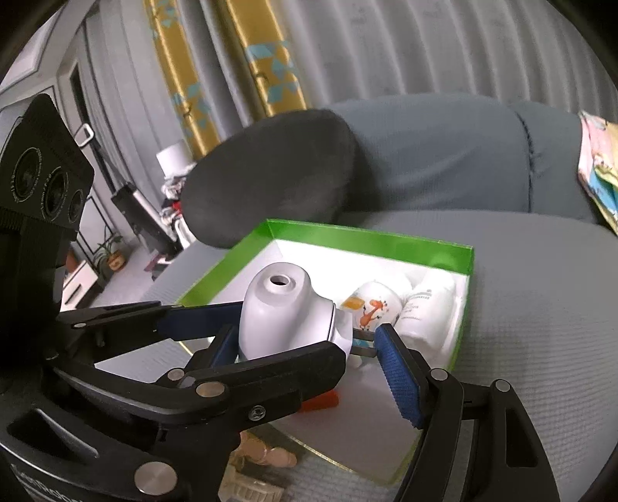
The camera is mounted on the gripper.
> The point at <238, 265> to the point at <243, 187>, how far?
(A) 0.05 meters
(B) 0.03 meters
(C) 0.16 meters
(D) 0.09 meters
(C)
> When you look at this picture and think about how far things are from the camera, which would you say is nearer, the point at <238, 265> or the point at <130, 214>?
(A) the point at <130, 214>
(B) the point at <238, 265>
(B)
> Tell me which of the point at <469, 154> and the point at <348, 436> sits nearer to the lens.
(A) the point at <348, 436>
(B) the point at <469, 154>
(A)
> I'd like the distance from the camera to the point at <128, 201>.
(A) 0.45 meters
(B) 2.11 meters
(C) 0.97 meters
(C)
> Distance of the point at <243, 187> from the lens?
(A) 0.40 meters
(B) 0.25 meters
(A)
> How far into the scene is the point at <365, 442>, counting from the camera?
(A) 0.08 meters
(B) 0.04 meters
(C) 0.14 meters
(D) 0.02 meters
(C)
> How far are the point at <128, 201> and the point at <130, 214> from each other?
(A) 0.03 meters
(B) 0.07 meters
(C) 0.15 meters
(B)
